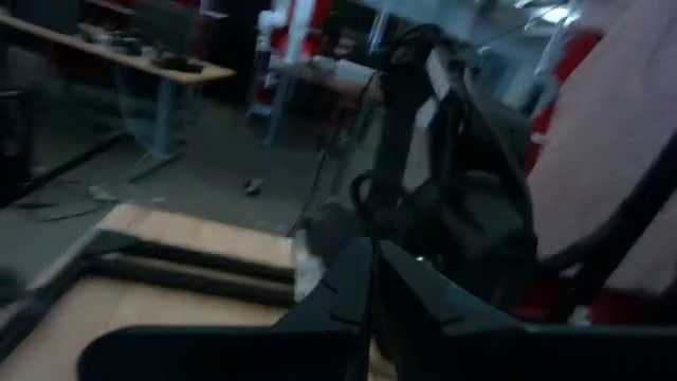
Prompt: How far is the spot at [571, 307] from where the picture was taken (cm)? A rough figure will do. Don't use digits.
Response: fifty-six centimetres

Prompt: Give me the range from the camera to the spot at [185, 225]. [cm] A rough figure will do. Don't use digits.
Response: sixty centimetres

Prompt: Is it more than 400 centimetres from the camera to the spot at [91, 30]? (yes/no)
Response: no

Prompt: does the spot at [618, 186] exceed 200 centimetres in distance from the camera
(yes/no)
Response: no

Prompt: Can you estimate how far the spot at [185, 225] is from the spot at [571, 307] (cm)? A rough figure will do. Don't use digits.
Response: sixty-seven centimetres

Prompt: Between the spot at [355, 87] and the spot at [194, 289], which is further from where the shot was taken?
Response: the spot at [355, 87]

